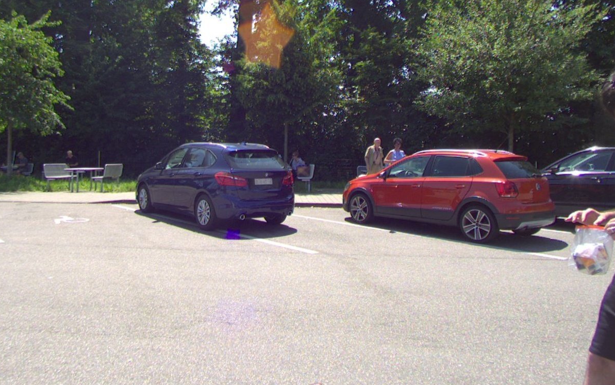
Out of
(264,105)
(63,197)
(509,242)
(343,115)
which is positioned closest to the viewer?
(509,242)

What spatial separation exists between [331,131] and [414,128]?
3856 mm

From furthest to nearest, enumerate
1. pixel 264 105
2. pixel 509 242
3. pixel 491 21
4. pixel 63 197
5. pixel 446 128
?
pixel 446 128
pixel 491 21
pixel 264 105
pixel 63 197
pixel 509 242

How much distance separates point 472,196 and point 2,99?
15.5 m

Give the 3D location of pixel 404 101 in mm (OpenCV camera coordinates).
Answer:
(4565, -4190, 25216)

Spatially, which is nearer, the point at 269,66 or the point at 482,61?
the point at 269,66

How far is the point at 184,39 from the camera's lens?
26002 millimetres

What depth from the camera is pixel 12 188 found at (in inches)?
596

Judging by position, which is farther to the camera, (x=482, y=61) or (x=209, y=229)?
(x=482, y=61)

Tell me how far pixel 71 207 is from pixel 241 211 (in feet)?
17.6

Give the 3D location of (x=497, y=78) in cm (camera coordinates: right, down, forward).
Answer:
(582, -343, 1677)

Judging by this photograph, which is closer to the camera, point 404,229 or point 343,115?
point 404,229

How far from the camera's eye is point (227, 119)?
27.1 metres

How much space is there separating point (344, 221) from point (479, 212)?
2.61 metres

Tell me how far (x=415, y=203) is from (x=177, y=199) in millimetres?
4473

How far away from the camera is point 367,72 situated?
2492cm

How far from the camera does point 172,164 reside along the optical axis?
1046 cm

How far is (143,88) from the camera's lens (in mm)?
25569

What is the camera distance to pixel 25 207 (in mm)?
11410

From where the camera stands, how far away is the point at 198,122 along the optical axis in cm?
2915

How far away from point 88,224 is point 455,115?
1460cm

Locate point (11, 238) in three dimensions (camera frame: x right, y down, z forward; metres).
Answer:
(-4.67, 0.73, 7.60)

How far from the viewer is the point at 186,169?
31.0 feet
